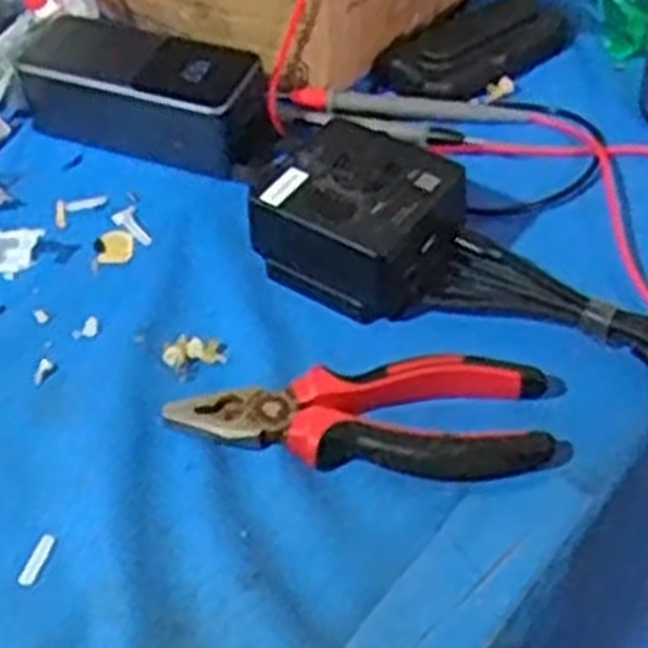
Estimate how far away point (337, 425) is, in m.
0.46
